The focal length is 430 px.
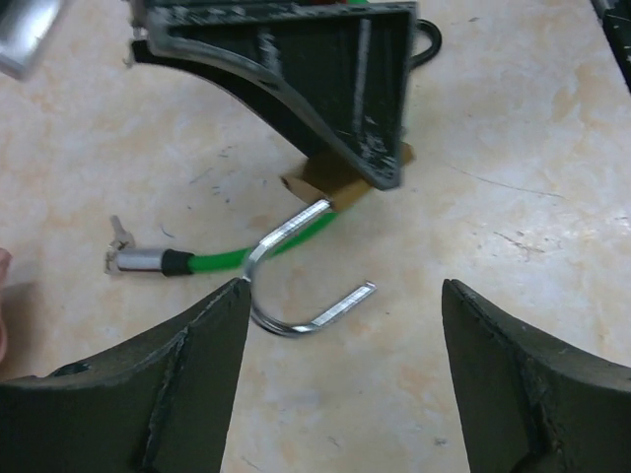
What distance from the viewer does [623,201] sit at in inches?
10.00

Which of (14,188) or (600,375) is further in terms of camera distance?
(14,188)

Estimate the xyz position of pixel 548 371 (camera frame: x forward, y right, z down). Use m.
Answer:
(0.071, 0.040, 0.024)

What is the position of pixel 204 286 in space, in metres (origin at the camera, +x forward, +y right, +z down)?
(0.332, -0.084, 0.038)

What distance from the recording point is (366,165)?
0.631 ft

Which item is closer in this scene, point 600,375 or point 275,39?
point 600,375

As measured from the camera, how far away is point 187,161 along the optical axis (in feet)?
1.252

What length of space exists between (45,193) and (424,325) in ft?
1.241

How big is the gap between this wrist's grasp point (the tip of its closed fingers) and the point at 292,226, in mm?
63

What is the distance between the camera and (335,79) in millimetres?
171

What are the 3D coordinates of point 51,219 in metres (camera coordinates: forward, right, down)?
(0.411, -0.245, -0.016)

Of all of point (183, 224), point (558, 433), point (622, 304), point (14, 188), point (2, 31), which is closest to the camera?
point (558, 433)

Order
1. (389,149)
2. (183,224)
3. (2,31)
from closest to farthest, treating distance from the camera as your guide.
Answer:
(2,31) < (389,149) < (183,224)

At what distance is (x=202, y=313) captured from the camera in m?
0.110

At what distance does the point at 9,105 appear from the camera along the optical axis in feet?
1.630

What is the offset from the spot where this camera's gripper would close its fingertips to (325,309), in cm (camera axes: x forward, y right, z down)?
(14.5, -0.3, 3.1)

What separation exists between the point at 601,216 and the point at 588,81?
4.09 inches

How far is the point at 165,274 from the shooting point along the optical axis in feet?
1.090

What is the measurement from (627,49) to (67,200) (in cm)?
48.1

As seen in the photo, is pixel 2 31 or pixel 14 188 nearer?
pixel 2 31

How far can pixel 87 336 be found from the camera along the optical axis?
0.351 metres

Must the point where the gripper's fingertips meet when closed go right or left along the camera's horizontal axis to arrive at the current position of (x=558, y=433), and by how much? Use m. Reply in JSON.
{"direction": "right", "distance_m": 0.029}

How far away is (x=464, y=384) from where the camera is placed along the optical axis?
0.119m

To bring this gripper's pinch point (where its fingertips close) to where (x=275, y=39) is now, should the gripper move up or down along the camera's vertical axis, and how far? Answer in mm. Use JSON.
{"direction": "up", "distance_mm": 90}

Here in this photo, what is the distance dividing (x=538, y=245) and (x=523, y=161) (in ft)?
0.204

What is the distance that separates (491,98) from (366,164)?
0.173 m
